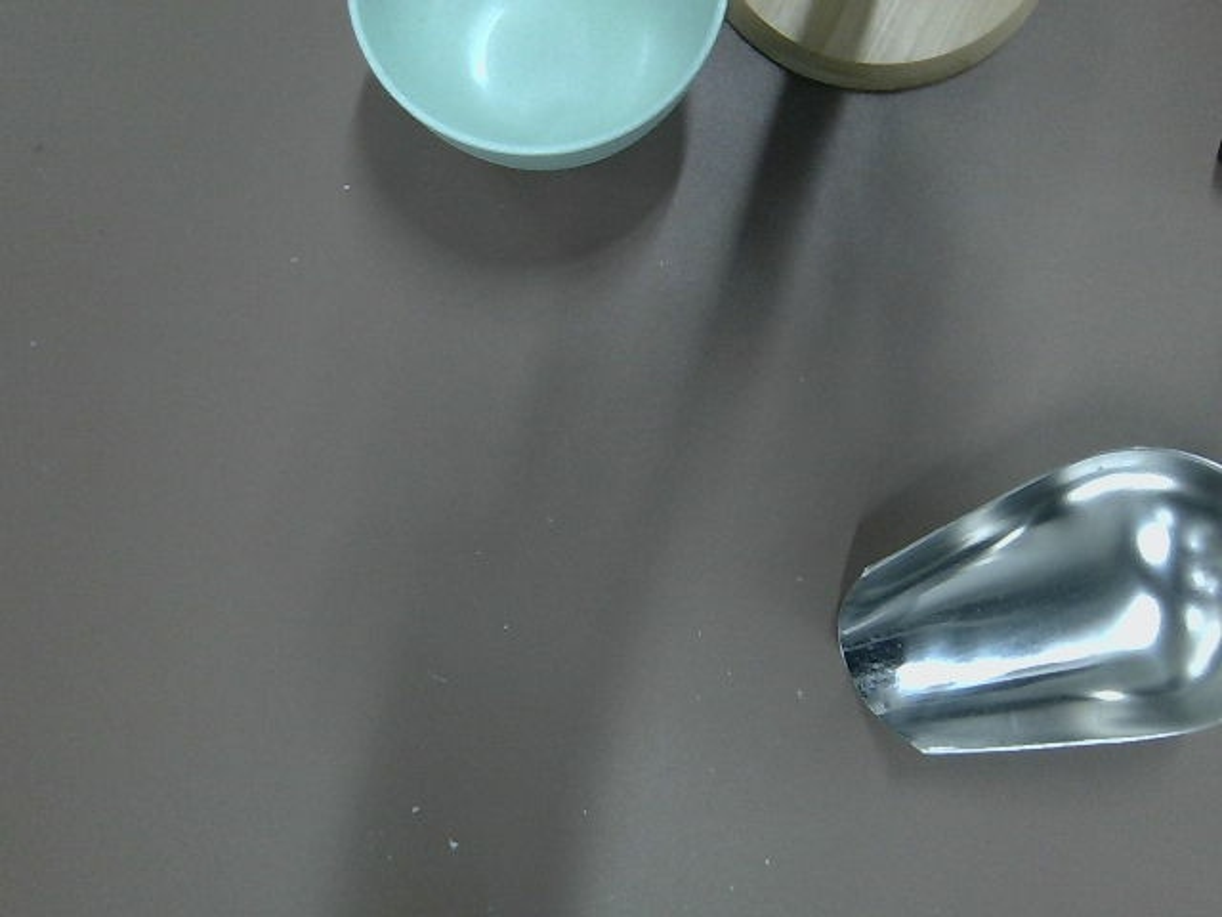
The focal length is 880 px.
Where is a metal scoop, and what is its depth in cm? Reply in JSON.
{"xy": [1054, 619], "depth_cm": 31.8}
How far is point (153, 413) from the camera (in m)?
0.354
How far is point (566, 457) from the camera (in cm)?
34.7
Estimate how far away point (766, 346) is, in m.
0.350
